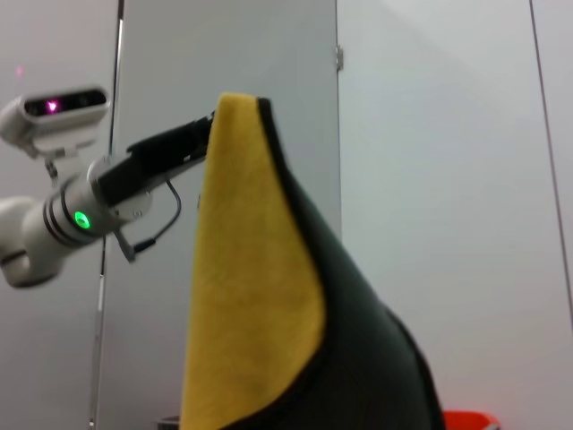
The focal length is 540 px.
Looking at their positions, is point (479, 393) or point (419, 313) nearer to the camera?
point (479, 393)

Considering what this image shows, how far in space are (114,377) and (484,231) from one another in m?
0.521

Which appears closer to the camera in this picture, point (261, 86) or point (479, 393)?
point (479, 393)

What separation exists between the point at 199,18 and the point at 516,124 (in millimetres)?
544

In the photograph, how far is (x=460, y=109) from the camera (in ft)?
2.487

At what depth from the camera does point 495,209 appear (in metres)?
0.682

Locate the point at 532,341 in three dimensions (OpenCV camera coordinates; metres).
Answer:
(0.266, 0.139, 0.607)

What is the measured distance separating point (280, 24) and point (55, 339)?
651mm

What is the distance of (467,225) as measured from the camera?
71.8cm

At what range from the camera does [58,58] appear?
80.4 cm

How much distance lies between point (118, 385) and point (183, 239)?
22.5cm

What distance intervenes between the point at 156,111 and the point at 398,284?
0.462m

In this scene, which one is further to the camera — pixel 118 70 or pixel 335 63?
pixel 335 63

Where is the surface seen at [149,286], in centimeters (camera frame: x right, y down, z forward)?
(-20.7, 10.1, 78.9)

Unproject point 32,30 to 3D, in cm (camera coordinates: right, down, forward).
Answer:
(-37.7, -27.0, 79.5)

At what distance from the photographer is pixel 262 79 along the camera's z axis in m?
0.957

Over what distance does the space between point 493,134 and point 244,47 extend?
0.464m

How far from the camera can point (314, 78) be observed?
101.1cm

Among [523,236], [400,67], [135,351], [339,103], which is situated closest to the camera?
[523,236]

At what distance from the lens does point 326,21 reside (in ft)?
3.434

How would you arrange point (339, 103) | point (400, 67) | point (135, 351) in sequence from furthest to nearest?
point (339, 103) → point (400, 67) → point (135, 351)

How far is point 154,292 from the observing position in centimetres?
79.0

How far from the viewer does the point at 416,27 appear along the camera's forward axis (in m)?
0.857
